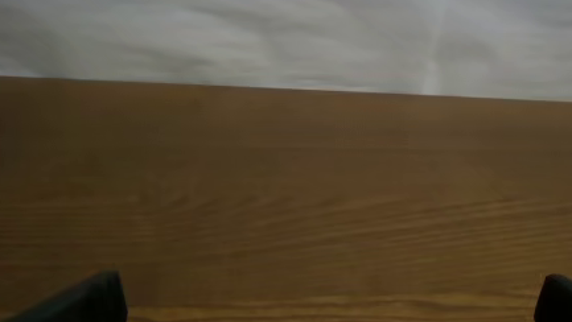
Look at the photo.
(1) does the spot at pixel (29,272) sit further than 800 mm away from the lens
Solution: Nope
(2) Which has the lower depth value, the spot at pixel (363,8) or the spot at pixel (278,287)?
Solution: The spot at pixel (278,287).
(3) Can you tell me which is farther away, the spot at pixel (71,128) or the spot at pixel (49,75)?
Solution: That would be the spot at pixel (49,75).
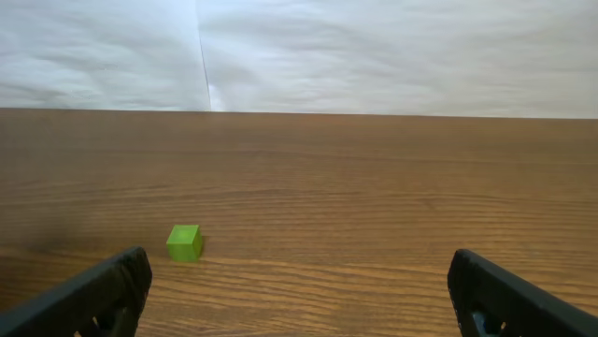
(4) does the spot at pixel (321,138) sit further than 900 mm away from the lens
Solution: Nope
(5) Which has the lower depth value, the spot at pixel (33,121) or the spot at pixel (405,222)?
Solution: The spot at pixel (405,222).
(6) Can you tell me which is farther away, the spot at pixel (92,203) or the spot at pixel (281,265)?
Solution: That would be the spot at pixel (92,203).
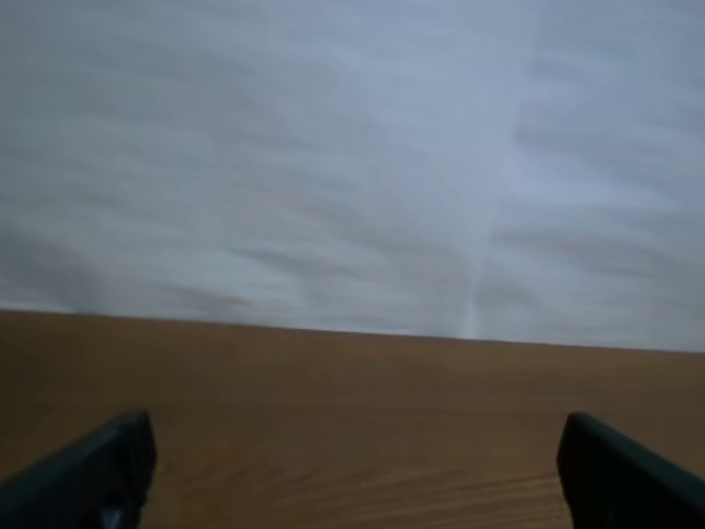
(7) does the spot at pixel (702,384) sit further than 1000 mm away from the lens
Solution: Nope
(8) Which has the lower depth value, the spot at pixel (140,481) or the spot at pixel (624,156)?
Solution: The spot at pixel (140,481).
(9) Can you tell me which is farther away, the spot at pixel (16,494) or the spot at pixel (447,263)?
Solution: That would be the spot at pixel (447,263).
